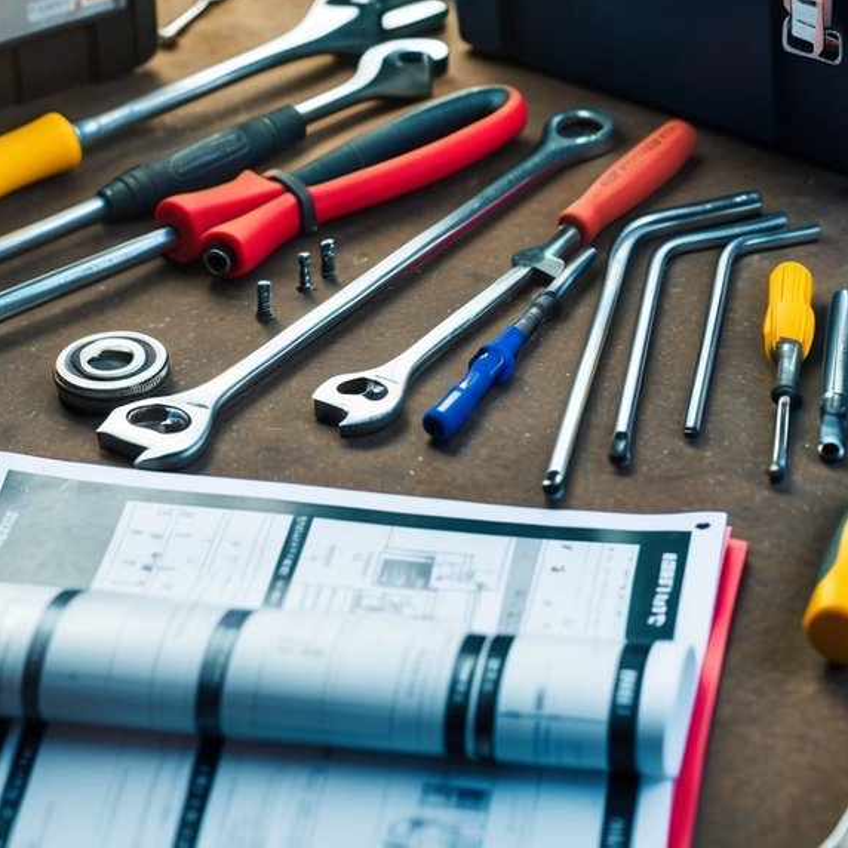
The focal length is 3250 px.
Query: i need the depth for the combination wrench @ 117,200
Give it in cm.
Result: 121.2
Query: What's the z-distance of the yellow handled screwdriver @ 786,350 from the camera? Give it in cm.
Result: 111.9
